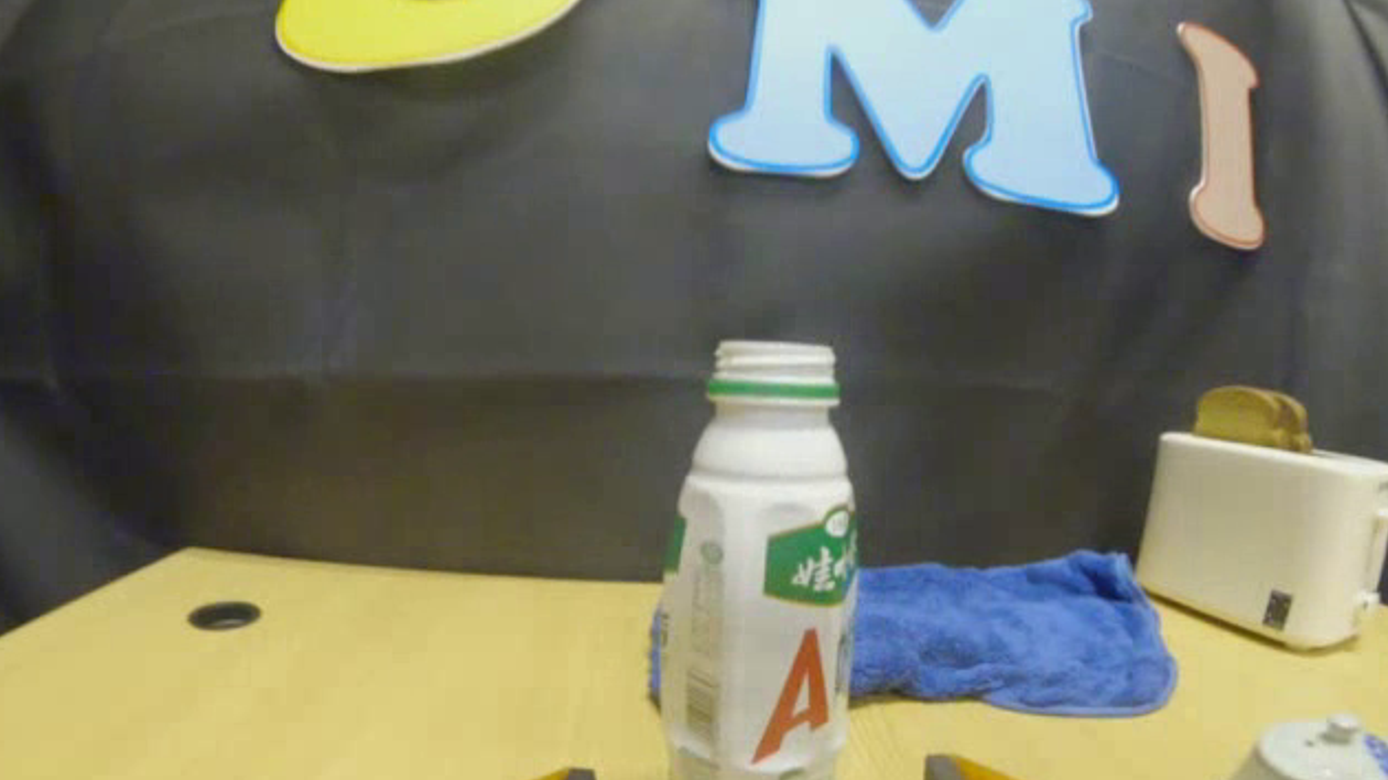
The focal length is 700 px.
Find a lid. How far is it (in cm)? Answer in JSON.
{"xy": [758, 366], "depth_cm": 19.9}
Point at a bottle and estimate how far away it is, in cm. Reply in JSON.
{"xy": [758, 560], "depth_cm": 19.9}
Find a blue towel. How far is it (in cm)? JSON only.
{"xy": [1034, 637], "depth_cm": 44.0}
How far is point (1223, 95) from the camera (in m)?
0.57
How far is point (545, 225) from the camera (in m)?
0.52
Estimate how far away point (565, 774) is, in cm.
13.7
